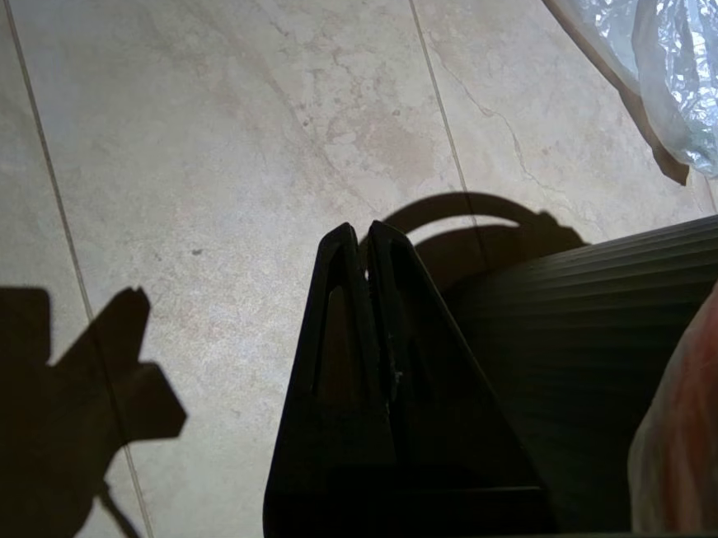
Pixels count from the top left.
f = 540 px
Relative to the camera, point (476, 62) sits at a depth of 47 centimeters.
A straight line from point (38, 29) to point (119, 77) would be 6 centimeters long.
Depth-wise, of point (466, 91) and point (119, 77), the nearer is point (119, 77).
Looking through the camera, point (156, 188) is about 35 centimeters away.
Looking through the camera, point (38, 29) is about 33 centimeters away.
